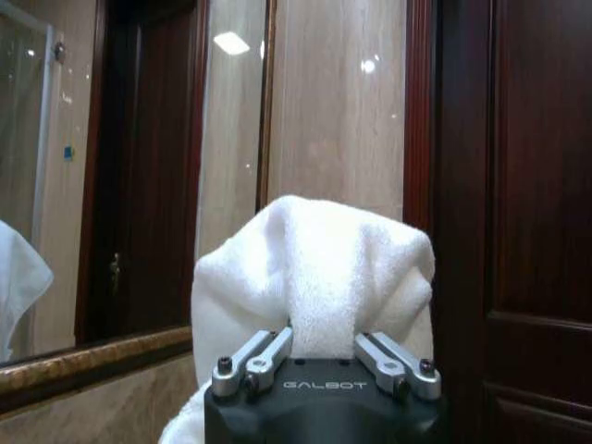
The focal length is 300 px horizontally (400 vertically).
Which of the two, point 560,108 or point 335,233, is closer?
point 335,233

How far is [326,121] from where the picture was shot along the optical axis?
0.882 metres

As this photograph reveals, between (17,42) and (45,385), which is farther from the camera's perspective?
(17,42)

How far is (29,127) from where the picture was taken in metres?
1.635

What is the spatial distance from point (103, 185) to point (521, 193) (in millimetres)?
1563

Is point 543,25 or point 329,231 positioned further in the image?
point 543,25

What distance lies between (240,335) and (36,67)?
2.120 m

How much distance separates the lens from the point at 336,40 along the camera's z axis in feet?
2.936

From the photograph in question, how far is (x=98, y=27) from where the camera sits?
1.379 metres

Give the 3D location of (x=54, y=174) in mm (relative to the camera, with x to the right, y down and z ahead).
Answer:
(-1288, -202, 1569)

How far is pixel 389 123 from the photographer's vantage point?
2.608 ft

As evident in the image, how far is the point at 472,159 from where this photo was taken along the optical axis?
763 mm

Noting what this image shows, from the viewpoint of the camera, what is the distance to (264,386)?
0.130m

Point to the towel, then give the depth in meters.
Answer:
(314, 277), 0.185 meters

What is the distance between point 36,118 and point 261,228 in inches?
80.66

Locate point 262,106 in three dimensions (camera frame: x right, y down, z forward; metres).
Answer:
(-0.104, -0.247, 0.834)

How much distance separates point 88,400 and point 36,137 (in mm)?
1720

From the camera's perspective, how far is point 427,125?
2.370ft
